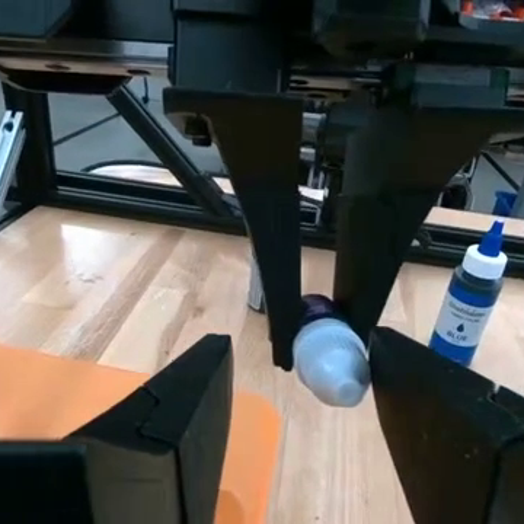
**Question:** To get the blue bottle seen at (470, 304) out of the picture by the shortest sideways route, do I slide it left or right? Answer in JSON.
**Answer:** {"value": "right"}

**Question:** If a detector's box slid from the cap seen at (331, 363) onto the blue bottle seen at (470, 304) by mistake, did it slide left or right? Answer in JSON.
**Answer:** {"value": "right"}

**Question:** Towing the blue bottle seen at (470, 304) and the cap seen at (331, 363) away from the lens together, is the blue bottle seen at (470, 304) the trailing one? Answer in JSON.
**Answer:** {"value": "no"}

